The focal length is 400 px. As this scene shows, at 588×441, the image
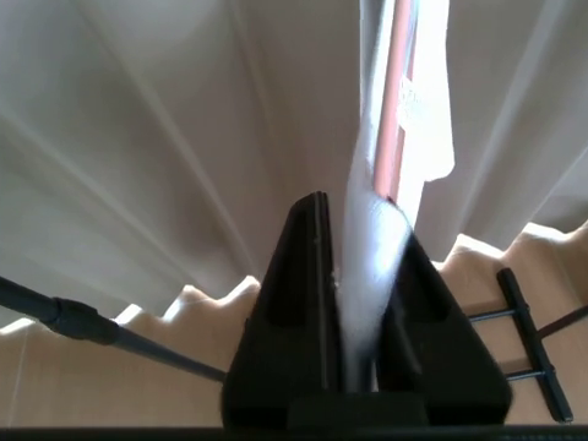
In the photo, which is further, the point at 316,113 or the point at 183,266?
the point at 183,266

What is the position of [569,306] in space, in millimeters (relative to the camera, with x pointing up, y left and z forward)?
(-248, -790, 1110)

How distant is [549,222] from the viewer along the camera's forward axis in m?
1.169

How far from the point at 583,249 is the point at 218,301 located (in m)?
1.150

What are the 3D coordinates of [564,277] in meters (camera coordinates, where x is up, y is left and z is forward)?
(-0.170, -0.808, 1.156)

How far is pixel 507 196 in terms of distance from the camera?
95.1 centimetres

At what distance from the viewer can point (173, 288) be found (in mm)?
1207

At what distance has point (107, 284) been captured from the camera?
1.039 m

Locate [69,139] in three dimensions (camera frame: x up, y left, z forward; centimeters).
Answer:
(11.5, 31.6, 57.7)

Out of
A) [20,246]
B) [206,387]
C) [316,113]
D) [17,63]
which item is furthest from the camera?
[206,387]

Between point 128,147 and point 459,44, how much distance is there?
0.500 meters

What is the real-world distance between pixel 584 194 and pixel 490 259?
320mm

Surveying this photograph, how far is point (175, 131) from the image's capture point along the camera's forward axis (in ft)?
1.942

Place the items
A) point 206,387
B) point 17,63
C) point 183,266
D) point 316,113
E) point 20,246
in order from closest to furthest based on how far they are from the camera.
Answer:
point 17,63 → point 316,113 → point 20,246 → point 183,266 → point 206,387

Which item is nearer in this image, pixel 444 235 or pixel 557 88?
pixel 557 88

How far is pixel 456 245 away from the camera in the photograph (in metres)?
1.257

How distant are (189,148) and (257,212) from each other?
0.784 feet

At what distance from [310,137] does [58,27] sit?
0.362 metres

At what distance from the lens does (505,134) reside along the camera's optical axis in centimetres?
76.6

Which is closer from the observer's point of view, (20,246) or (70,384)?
(20,246)

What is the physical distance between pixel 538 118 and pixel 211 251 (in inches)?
29.32

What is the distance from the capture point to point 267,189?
0.768 meters

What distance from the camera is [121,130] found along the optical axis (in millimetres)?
577
